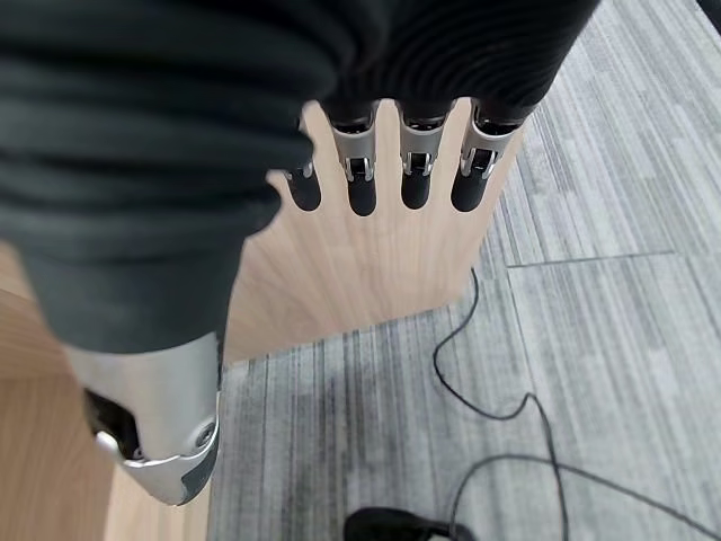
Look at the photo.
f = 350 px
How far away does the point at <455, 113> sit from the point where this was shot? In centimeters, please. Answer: 22.0 cm
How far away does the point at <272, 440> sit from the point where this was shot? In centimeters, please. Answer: 56.6 cm
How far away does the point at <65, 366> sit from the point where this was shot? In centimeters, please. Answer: 50.1 cm
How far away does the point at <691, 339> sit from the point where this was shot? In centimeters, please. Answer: 55.2 cm
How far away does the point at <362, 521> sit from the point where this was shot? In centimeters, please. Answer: 50.5 cm
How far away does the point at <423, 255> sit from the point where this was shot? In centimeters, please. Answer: 38.9 cm
